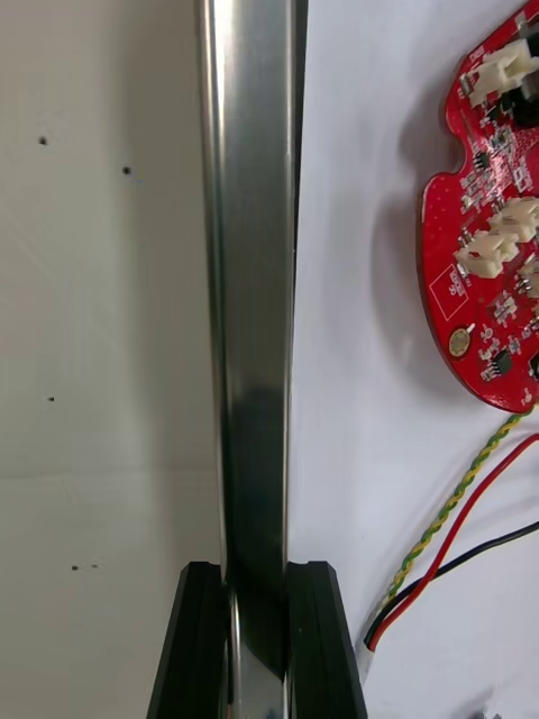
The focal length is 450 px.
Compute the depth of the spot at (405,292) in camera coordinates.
~5 inches.
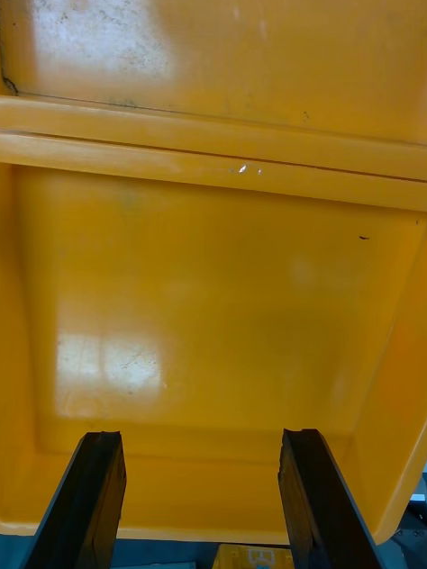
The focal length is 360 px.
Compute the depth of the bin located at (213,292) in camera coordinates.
~11 inches.
